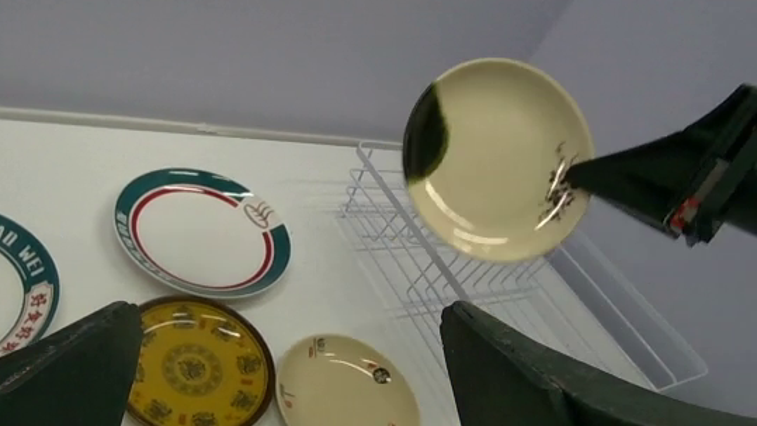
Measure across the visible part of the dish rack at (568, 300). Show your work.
Actual size ≈ 55.1 cm
Edge pixels: (341, 221), (685, 382)
Size in pixels = sqrt((685 - 341)^2 + (382 - 221)^2) = 380 px
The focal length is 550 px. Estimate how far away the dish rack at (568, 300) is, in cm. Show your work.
Depth = focal length * actual size / size in pixels = 550 * 55.1 / 380 = 79.8 cm
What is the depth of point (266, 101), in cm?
82.9
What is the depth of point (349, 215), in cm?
77.1
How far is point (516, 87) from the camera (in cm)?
40.7
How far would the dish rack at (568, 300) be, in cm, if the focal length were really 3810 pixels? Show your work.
Depth = focal length * actual size / size in pixels = 3810 * 55.1 / 380 = 552.5 cm
